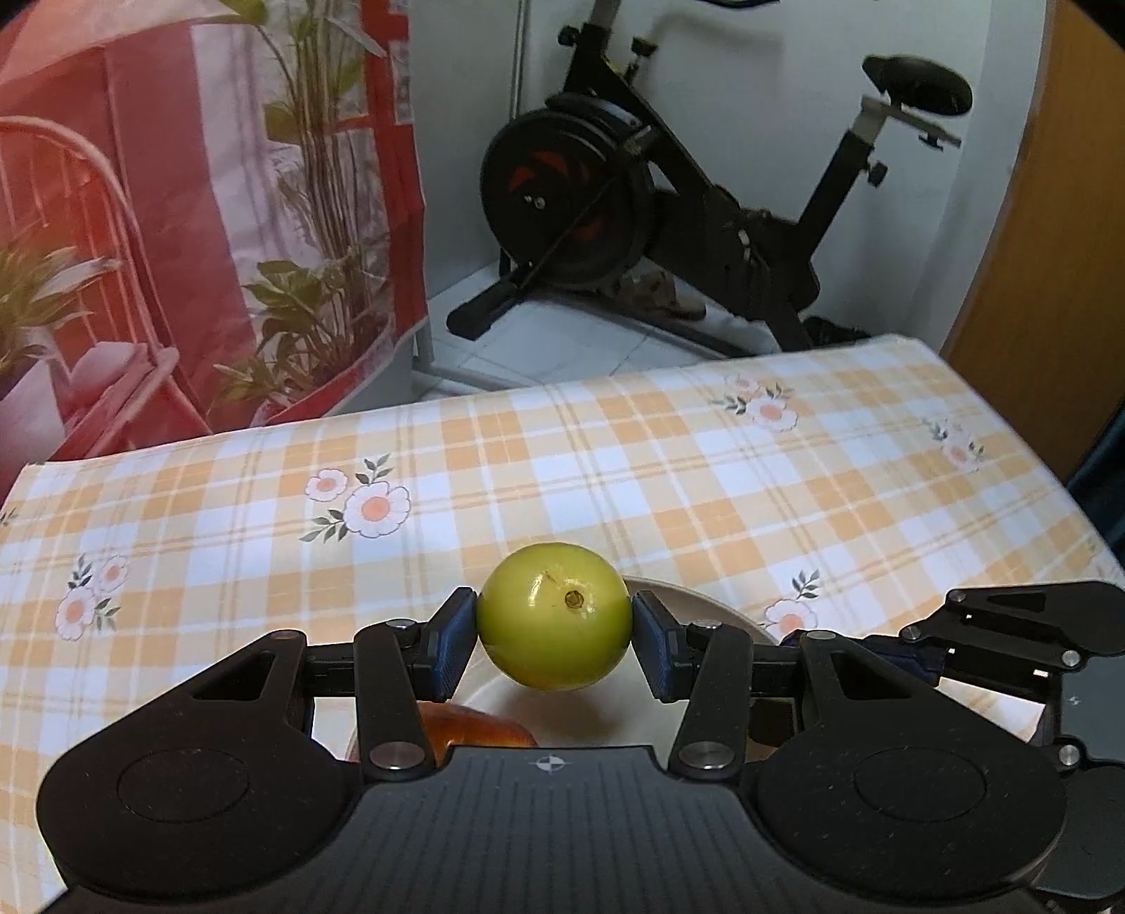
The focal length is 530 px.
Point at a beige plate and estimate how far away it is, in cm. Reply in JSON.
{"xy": [611, 712], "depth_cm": 20.4}
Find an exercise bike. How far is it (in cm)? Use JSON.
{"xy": [576, 207], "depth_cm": 109.7}
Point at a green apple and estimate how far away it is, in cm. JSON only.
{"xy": [553, 607], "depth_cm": 13.4}
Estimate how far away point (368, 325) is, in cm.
77.9
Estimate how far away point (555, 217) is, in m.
1.146
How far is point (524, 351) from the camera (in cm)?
122.0
